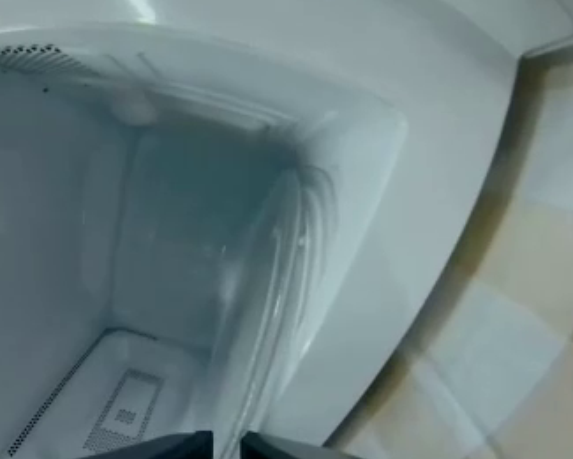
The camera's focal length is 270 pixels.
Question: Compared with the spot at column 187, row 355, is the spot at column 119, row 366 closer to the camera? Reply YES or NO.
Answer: YES

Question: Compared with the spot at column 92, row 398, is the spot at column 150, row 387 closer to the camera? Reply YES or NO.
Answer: NO

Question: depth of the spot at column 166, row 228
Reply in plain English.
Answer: Roughly 30.0 centimeters.

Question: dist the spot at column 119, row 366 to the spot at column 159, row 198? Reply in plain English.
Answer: I'd say 21.7 centimeters.

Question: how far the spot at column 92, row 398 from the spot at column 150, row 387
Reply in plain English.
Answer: Approximately 7.4 centimeters.

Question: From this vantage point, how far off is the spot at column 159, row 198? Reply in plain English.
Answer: That's 28.6 centimeters.

